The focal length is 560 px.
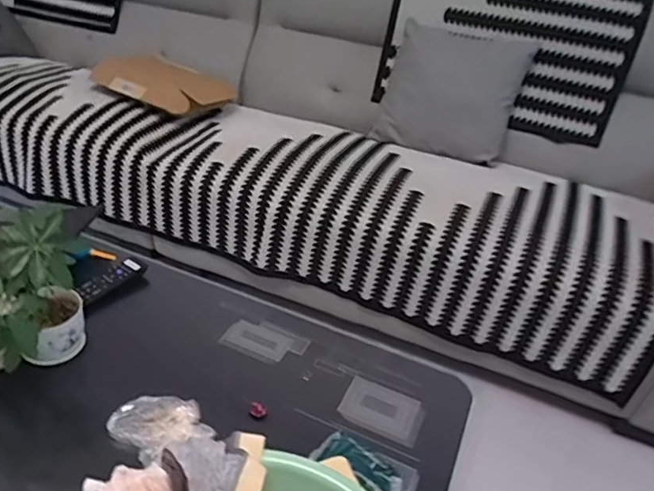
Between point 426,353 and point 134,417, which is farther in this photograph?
point 426,353

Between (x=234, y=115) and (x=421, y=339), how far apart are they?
3.050ft

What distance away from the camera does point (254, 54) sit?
6.368 ft

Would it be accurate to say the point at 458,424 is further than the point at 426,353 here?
No

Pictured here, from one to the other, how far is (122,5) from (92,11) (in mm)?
138

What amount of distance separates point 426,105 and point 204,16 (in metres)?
0.82

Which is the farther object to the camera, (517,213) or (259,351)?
(517,213)

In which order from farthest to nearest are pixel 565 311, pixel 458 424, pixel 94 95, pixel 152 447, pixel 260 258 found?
pixel 94 95, pixel 260 258, pixel 565 311, pixel 458 424, pixel 152 447

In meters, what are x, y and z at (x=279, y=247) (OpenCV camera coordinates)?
(-0.137, 0.008, 1.556)

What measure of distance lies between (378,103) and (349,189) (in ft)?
1.81

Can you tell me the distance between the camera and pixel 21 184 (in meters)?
1.73

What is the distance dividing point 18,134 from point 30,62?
0.39 m

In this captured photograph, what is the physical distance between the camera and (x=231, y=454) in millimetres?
600

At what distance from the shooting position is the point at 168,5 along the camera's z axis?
1965 millimetres

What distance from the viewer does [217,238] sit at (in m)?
1.61

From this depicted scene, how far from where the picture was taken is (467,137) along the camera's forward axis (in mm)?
1908

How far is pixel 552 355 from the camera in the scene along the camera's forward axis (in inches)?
56.78

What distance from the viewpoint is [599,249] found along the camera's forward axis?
149.9cm

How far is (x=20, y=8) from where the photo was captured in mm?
2128

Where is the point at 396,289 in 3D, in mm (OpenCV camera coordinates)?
(180, 119, 1497)

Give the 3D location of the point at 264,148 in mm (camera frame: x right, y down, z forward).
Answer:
(-187, -285, 1646)

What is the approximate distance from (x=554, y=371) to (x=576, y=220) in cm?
40.8

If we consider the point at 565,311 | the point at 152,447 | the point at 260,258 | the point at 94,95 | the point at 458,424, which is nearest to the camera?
the point at 152,447
